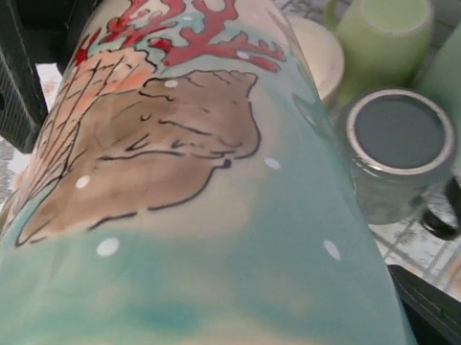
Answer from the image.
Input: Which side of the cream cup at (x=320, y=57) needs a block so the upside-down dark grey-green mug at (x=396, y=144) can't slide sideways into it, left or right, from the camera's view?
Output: Right.
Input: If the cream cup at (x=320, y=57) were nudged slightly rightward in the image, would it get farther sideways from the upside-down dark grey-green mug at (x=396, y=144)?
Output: No.
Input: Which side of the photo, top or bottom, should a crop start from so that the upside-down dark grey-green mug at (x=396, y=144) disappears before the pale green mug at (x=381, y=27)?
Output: Bottom.
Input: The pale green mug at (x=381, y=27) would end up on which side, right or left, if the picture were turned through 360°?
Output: Right.
